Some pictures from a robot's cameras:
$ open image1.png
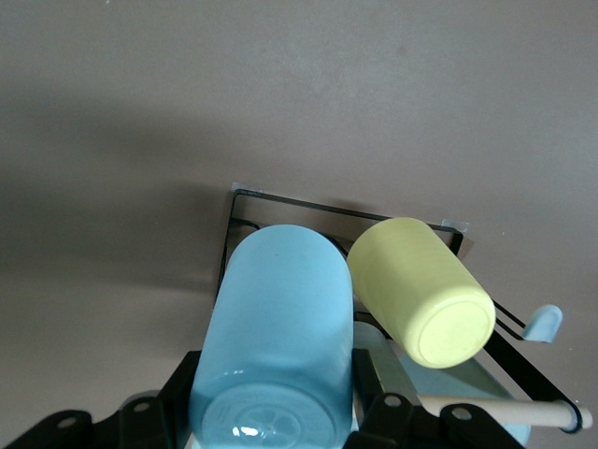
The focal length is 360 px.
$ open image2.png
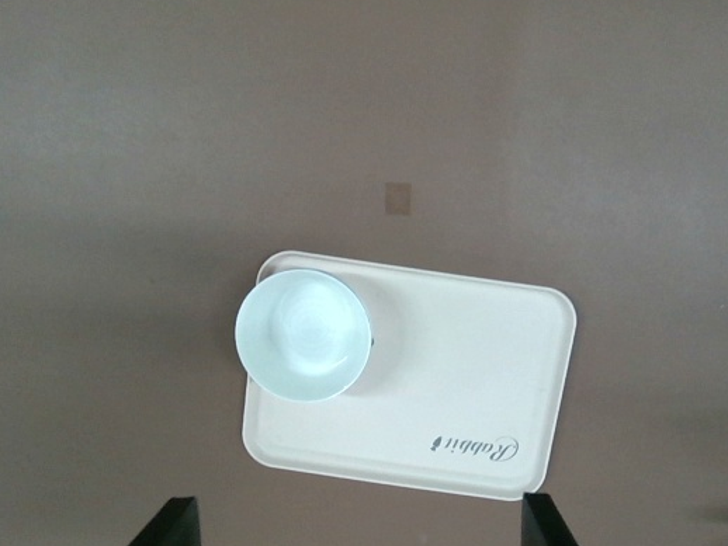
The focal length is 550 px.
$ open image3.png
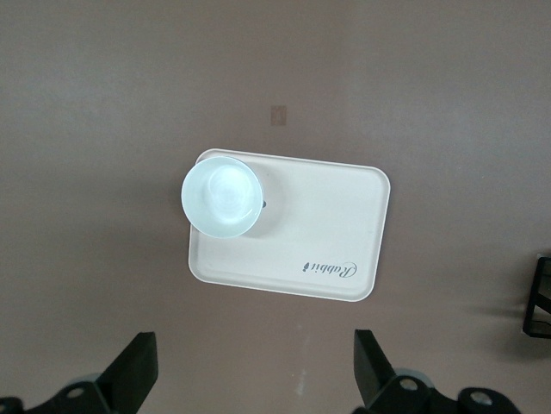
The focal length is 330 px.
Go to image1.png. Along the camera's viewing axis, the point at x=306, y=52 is 0.29 m out.
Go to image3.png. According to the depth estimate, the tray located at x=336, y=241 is 0.54 m from the camera.
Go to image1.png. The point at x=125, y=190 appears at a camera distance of 0.30 m.
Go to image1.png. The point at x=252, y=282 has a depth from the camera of 0.15 m.
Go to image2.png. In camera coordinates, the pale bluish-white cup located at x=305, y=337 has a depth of 0.52 m.
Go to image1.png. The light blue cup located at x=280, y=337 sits 0.13 m from the camera.
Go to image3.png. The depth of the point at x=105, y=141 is 0.54 m.
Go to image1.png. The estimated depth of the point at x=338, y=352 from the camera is 0.13 m.
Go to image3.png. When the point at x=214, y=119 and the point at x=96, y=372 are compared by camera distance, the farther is the point at x=96, y=372.
